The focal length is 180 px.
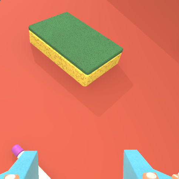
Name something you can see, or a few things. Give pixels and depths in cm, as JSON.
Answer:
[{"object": "sponge", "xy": [75, 47], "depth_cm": 23.6}]

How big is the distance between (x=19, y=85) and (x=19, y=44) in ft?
0.256

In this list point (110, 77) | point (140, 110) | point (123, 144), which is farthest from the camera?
point (110, 77)

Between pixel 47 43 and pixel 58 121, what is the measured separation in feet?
0.347

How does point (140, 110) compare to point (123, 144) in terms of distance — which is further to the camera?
point (140, 110)

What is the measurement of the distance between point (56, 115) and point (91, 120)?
0.040m

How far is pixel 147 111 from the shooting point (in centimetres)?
22.5

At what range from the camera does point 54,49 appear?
233 millimetres

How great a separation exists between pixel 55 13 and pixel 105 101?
20.6 cm

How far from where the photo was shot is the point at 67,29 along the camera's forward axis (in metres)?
0.258

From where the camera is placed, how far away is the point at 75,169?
16.8cm

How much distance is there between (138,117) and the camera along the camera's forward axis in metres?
0.218

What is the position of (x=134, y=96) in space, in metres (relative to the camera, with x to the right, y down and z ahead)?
(0.058, 0.009, 0.238)

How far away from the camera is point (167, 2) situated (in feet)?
1.481

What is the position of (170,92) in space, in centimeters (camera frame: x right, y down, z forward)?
(11.0, 0.5, 25.3)

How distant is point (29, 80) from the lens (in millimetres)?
224

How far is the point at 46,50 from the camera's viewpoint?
0.247 metres
